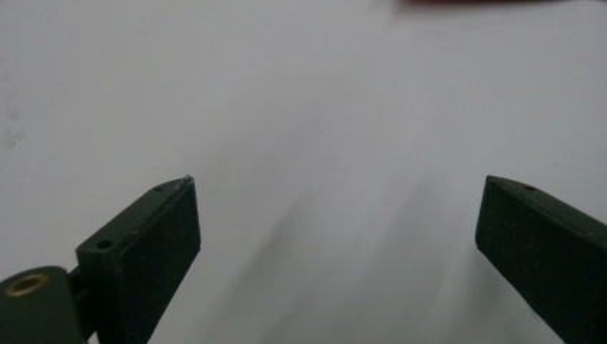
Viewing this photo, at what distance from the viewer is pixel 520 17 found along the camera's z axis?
151 mm

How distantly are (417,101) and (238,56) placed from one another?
10.5 centimetres

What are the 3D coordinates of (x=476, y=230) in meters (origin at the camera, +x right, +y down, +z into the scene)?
(0.063, 0.021, 0.114)

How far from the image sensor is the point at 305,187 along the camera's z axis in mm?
136

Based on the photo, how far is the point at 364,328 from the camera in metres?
0.108

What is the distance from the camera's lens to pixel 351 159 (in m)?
0.137

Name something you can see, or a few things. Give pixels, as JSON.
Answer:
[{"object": "sachet", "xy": [464, 2]}]

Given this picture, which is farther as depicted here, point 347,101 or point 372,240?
point 347,101

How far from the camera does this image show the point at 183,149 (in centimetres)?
16.0

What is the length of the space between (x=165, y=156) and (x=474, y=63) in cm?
15.9

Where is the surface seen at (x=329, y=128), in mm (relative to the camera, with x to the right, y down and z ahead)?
(12, -21, 147)

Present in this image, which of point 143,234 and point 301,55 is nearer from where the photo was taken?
point 143,234

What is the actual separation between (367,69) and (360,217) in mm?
78

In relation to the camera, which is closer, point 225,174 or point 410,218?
point 410,218

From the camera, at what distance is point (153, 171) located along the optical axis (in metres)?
0.158

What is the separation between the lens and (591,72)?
13.1 cm

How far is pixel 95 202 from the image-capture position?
157 millimetres

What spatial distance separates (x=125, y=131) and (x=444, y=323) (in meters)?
0.180
